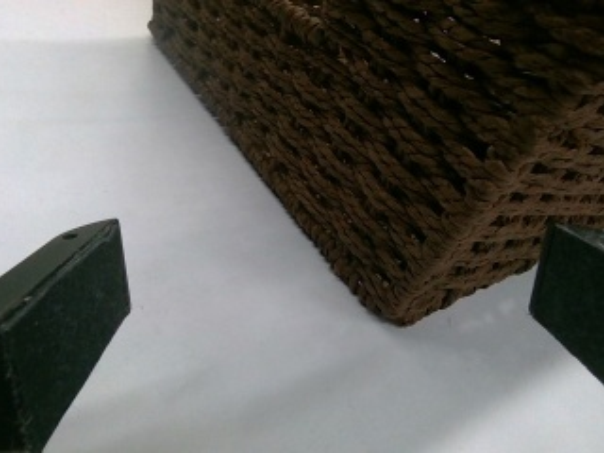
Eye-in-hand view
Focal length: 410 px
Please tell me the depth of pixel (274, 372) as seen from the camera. approx. 14.7 cm
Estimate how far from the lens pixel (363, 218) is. approx. 17.2 cm
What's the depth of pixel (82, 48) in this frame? approx. 28.4 cm
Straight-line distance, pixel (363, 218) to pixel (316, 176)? approx. 3.2 cm
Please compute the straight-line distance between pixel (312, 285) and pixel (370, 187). approx. 5.0 cm
